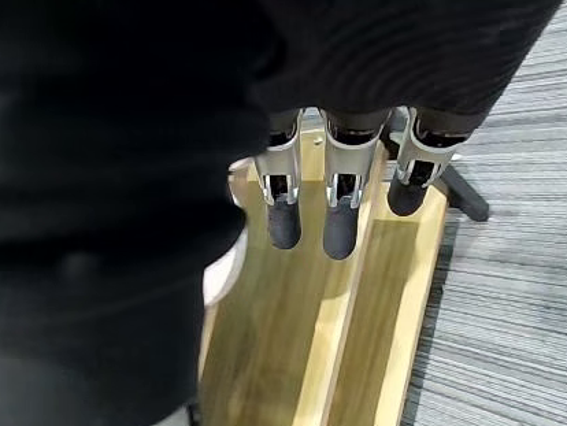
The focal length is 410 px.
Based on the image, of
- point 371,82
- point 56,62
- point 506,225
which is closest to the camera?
point 56,62

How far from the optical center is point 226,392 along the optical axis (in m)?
0.448

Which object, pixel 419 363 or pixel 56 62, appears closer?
pixel 56 62

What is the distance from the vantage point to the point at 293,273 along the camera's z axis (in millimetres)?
431

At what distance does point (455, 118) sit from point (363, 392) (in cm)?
50.3

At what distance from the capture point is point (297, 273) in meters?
0.428

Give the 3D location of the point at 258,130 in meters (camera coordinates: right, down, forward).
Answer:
(-0.003, -0.012, 0.063)

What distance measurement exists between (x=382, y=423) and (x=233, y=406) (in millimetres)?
210

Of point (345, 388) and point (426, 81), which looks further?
point (345, 388)

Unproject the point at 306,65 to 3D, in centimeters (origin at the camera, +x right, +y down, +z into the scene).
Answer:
(0.4, -2.3, 6.7)

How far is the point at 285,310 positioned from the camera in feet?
1.400

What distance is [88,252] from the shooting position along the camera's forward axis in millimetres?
47

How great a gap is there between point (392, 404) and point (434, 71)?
530 mm

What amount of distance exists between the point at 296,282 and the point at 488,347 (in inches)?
12.09

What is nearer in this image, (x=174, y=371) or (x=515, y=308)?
(x=174, y=371)

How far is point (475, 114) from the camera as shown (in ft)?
0.305

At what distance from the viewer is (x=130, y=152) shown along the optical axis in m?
0.047

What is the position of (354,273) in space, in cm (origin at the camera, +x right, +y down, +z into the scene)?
(7.2, 6.1, 40.6)

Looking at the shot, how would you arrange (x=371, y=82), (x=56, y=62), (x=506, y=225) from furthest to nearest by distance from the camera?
(x=506, y=225)
(x=371, y=82)
(x=56, y=62)

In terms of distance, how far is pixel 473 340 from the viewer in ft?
1.788

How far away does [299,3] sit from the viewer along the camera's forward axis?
54 mm

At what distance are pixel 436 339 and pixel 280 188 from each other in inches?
20.83

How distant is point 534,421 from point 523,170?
335 mm
